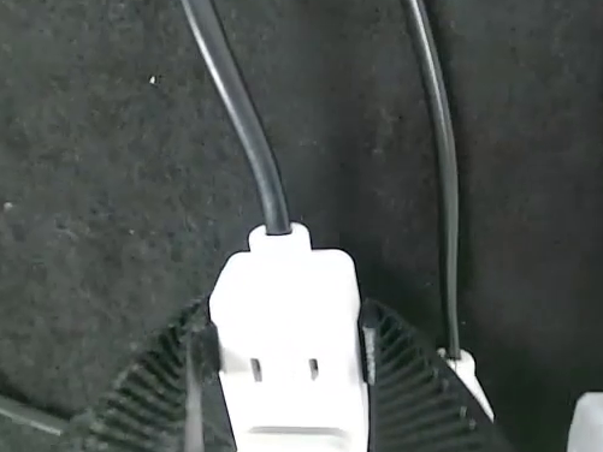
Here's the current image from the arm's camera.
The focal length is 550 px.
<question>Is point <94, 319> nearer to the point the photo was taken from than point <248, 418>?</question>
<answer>nope</answer>
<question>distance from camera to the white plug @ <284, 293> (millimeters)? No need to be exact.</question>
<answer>110</answer>
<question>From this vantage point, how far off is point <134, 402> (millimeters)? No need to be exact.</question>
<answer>93</answer>
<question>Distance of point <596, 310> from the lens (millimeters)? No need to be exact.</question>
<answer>138</answer>
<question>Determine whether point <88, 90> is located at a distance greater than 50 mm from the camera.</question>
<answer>yep</answer>
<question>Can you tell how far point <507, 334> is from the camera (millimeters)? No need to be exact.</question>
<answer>140</answer>
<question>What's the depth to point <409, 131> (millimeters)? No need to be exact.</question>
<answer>126</answer>
